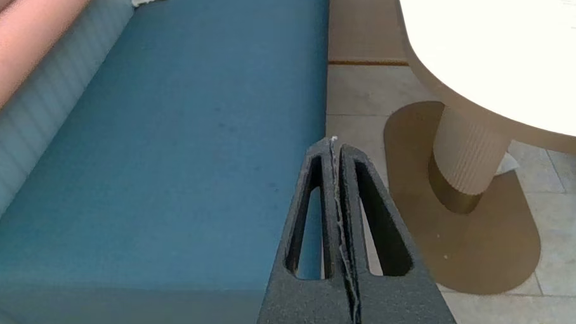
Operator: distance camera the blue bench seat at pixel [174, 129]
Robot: 775 millimeters
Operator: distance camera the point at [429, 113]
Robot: 1506 millimeters
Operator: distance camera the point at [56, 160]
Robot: 735 millimeters
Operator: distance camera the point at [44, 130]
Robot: 757 millimeters
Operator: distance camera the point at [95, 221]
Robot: 638 millimeters
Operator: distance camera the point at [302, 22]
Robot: 1018 millimeters
